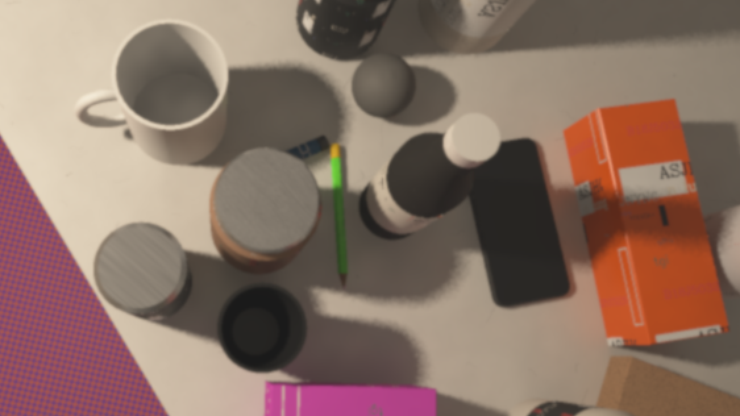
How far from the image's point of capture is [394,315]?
0.682 metres

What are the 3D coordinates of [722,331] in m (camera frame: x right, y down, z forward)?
(0.285, 0.101, 0.663)

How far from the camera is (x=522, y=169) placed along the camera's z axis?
2.366 feet

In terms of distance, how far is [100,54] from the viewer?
67.4 cm

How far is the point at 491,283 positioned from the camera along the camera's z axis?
0.697 m

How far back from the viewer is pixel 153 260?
532 millimetres

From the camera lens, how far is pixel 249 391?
64.6 centimetres

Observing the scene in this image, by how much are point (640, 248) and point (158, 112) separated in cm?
42.5

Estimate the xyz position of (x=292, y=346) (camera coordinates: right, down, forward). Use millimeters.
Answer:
(-58, 105, 575)

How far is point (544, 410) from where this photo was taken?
2.068 feet

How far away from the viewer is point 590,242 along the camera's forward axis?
28.39 inches
